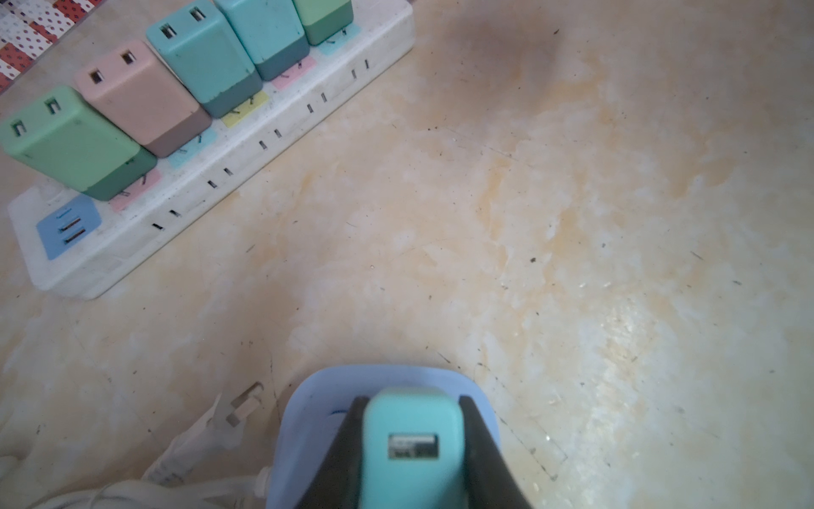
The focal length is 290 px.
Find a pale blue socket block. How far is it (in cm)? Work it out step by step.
Location: (352, 30)
Opposite edges: (321, 51), (358, 26)
Size in pixels = √((358 − 321)² + (51 − 26)²) = 45 px
Physical size ≈ 3.4 cm
Depth = focal length × physical size / size in pixels = 290 × 3.4 / 45 = 21.9 cm
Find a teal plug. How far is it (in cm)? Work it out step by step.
Location: (413, 446)
Opposite edges: (362, 448), (464, 448)
Size in pixels = 464 − 362 = 102 px
Physical size ≈ 2.4 cm
Depth = focal length × physical size / size in pixels = 290 × 2.4 / 102 = 6.8 cm
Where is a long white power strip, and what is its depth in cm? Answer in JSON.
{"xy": [193, 179], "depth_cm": 18.4}
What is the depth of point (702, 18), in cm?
22.6
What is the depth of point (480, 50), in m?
0.237
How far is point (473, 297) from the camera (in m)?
0.168
